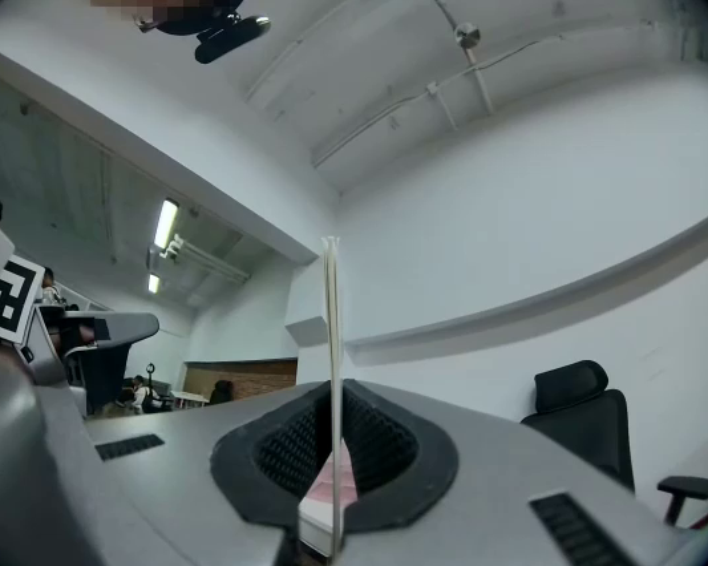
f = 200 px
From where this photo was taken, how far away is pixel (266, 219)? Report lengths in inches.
49.5 inches
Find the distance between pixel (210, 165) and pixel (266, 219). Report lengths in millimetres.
515 millimetres
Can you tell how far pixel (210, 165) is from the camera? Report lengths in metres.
0.978 metres
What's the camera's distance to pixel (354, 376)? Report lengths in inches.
51.8 inches
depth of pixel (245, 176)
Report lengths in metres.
1.189 metres
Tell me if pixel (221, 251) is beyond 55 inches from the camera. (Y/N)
Y
